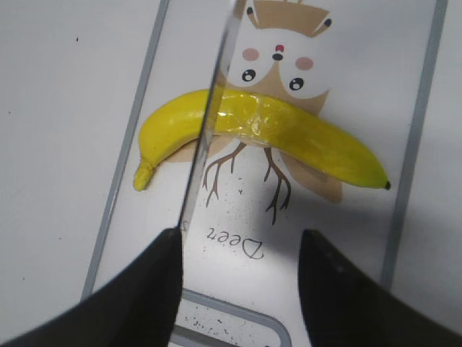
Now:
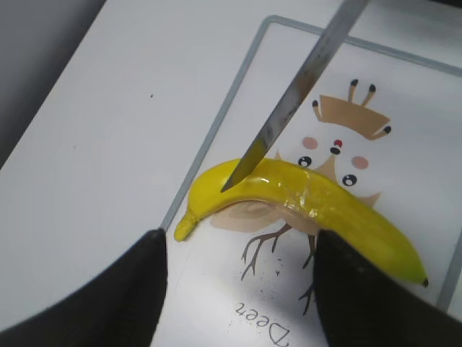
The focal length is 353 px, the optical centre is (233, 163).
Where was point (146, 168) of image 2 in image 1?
[88, 116]
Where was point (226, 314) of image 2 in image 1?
[198, 242]
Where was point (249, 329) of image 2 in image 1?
[223, 250]
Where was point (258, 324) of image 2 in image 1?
[231, 244]
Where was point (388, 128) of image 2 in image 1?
[328, 21]
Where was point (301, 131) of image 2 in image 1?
[240, 43]
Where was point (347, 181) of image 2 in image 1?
[294, 86]
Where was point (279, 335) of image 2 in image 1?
[252, 249]
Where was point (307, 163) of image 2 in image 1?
[252, 76]
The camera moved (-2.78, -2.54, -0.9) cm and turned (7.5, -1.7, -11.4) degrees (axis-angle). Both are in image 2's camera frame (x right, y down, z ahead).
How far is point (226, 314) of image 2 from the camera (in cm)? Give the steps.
Same point in image 1: (198, 242)
Lens distortion: small
Without the rotation = (198, 242) rotated by (-7.5, 1.7, 11.4) degrees = (187, 284)
Disparity in x = 187 − 226 = -39 px
Pixels from centre = 187 − 233 = -46 px
Depth = (focal length × move right − pixels from centre × move ahead) / disparity = (353 × (-2.78) − (-46) × (-0.9)) / (-39) = (-981.34 − 41.4) / (-39) = -1022.74 / (-39) = 26.2 cm
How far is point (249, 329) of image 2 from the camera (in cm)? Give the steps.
Same point in image 1: (223, 250)
Lens distortion: small
Without the rotation = (223, 250) rotated by (-7.5, 1.7, 11.4) degrees = (211, 298)
Disparity in x = 211 − 249 = -38 px
Pixels from centre = 211 − 233 = -22 px
Depth = (focal length × move right − pixels from centre × move ahead) / disparity = (353 × (-2.78) − (-22) × (-0.9)) / (-38) = (-981.34 − 19.8) / (-38) = -1001.14 / (-38) = 26.3 cm
